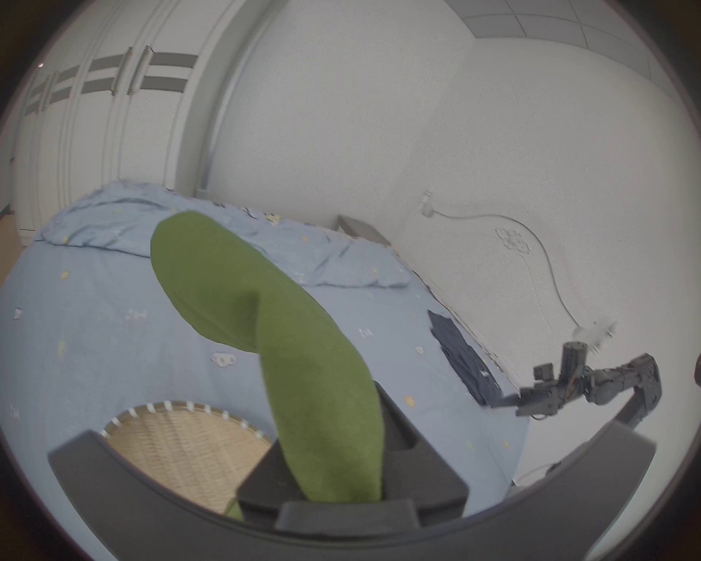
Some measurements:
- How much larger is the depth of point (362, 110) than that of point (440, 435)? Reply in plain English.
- The extra depth of point (362, 110) over point (440, 435) is 80.1 centimetres.
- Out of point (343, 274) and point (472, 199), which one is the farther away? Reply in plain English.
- Seen from the camera, of point (343, 274) and point (472, 199) the further one is point (472, 199).
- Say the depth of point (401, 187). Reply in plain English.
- Measured from the camera, point (401, 187) is 159.1 centimetres away.
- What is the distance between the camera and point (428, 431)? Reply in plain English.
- The depth of point (428, 431) is 37.9 centimetres.
